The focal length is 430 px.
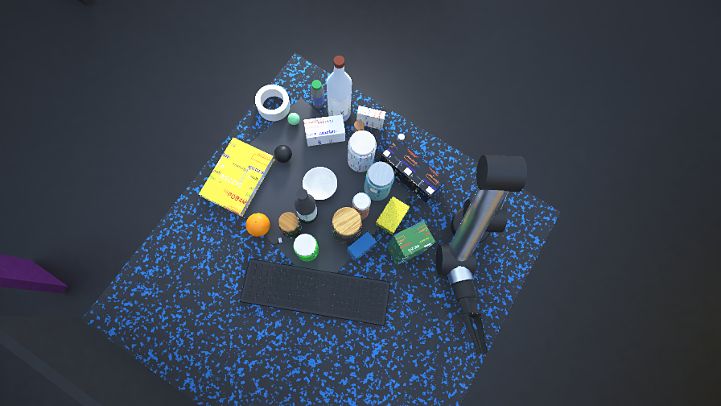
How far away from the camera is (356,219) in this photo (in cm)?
123.4

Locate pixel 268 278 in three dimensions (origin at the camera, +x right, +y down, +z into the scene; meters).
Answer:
(-0.276, 0.225, 1.291)

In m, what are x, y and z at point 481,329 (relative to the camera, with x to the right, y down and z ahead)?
(0.348, 0.364, 1.241)

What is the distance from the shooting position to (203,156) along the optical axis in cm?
232.8

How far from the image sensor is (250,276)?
1.290 metres

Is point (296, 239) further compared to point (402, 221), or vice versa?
point (402, 221)

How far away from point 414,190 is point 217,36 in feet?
5.862

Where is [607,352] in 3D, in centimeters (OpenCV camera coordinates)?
(122.9, 74.4, 215.2)

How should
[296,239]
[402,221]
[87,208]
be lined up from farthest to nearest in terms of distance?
1. [87,208]
2. [402,221]
3. [296,239]

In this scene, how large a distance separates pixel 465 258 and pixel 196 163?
1635mm

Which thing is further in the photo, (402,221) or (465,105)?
(465,105)

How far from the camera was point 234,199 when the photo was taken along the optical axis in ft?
4.377

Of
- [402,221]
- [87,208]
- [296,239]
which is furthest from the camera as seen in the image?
[87,208]

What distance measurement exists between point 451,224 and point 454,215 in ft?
0.099

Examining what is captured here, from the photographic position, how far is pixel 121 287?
50.43 inches

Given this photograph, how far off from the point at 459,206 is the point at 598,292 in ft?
4.310

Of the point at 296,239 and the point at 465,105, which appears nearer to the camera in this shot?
the point at 296,239

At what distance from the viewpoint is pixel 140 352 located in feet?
4.056

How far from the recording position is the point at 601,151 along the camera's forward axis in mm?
2444

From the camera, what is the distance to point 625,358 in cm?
214.9

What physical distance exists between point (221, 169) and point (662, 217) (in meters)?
2.320

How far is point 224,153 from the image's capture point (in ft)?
4.502

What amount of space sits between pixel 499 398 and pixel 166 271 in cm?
164.3
